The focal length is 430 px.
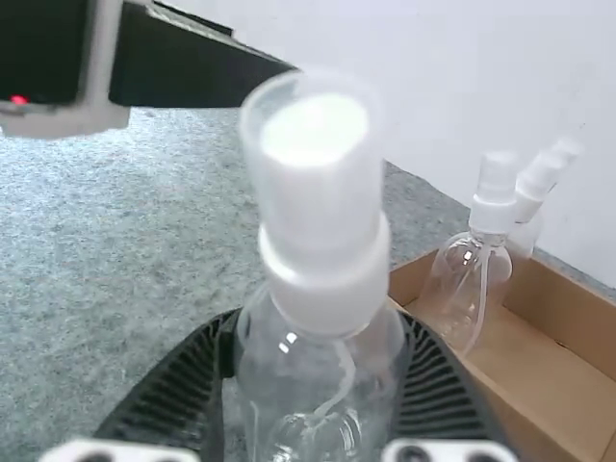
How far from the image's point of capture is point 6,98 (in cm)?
10.3

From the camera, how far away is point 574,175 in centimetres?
44.7

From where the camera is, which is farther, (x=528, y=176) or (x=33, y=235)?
(x=33, y=235)

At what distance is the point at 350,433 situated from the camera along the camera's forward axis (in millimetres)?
111

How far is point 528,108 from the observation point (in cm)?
46.7

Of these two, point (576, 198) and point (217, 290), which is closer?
point (217, 290)

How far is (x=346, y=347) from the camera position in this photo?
10.2 cm

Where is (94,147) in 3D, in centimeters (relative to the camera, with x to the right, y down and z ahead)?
(-24.0, -9.1, 47.0)

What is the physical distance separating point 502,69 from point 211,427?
0.501m

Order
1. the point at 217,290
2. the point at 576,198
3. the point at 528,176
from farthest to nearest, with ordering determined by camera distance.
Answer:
the point at 576,198 > the point at 217,290 > the point at 528,176

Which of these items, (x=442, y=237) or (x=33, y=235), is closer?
(x=33, y=235)

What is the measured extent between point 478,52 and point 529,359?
345mm

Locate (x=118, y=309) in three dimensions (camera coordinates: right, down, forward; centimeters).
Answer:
(-13.1, 5.1, 28.9)

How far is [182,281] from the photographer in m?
0.323

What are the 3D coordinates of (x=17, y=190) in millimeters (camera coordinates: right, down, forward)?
(-258, -36, 376)

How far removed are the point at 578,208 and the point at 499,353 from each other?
21.9cm

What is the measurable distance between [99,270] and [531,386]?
12.39 inches

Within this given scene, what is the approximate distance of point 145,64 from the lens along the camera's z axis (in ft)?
0.373

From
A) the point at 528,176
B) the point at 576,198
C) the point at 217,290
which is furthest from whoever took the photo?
the point at 576,198

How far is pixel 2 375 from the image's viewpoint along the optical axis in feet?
0.762

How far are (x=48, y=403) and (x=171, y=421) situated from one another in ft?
0.614

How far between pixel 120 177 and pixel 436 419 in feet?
1.359

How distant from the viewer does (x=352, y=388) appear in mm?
107
